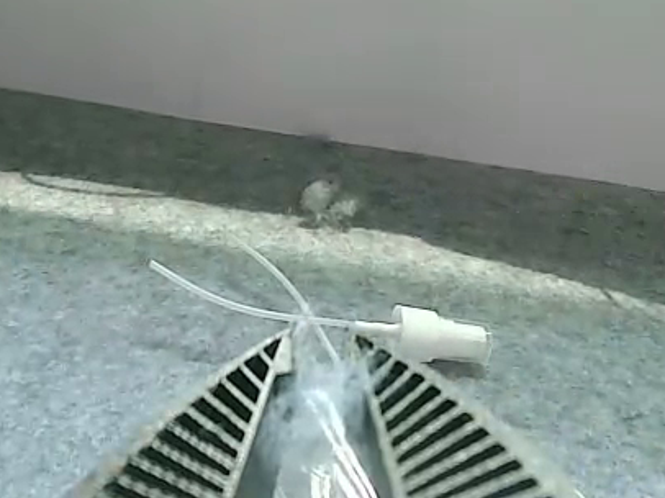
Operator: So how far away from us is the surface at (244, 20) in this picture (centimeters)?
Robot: 43.5
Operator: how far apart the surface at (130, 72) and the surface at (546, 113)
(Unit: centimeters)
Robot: 25.8
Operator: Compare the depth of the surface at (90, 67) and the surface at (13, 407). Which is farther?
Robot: surface at (90, 67)
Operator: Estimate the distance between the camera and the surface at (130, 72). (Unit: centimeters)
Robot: 45.8
